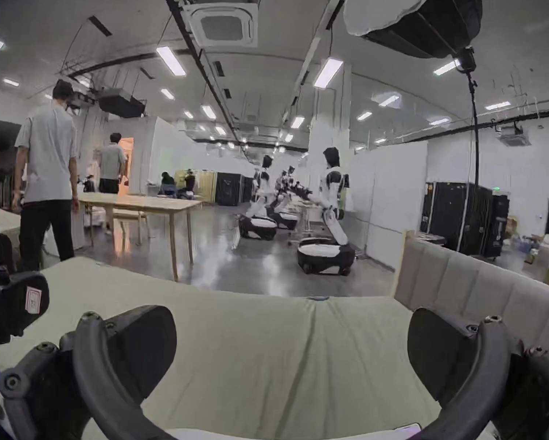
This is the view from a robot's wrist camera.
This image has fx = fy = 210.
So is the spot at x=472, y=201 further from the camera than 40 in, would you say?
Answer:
Yes
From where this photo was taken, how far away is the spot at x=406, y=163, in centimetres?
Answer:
228.9 cm
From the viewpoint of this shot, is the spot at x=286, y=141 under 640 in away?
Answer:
Yes
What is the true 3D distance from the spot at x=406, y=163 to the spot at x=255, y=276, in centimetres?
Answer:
237.8 cm
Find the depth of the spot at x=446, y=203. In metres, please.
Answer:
3.058 m
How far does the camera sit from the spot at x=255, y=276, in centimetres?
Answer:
228.4 cm
